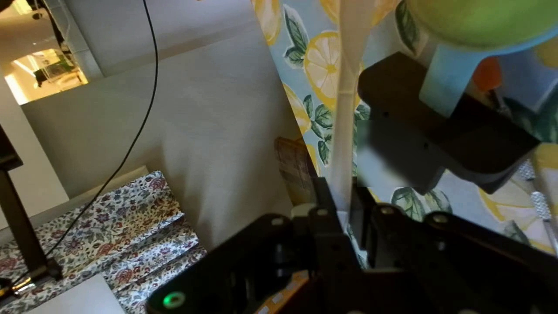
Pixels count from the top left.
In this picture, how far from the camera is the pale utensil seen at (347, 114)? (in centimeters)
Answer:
15.4 cm
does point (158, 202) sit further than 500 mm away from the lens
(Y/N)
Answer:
Y
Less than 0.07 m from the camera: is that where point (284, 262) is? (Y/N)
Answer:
N
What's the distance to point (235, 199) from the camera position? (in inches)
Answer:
55.0 in
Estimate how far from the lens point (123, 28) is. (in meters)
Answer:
1.215 m
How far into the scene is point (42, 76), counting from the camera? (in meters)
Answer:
1.631 m
